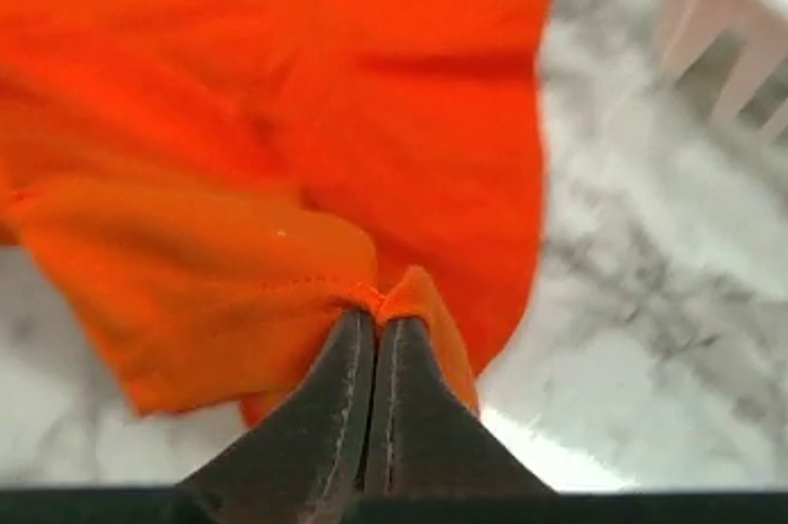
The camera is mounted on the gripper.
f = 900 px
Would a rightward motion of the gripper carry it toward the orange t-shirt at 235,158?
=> No
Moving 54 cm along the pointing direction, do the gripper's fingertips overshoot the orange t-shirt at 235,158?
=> Yes
